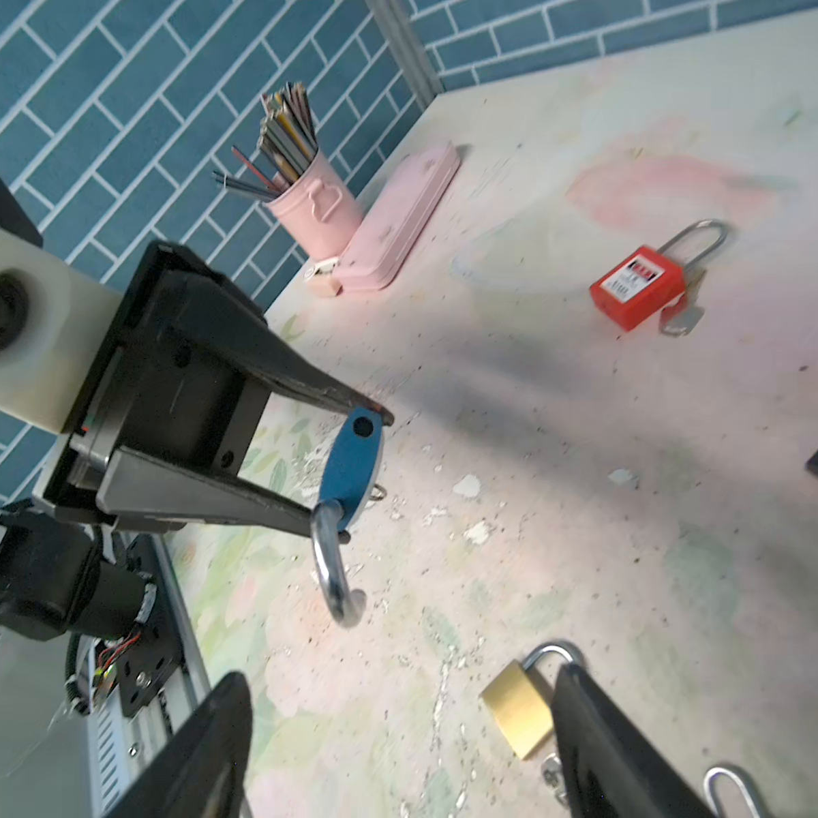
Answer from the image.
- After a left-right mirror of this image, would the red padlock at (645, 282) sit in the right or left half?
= left
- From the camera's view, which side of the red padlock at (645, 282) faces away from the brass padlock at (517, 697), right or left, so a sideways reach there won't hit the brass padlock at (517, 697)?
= right
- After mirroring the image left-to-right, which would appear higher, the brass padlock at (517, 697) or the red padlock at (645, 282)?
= the red padlock
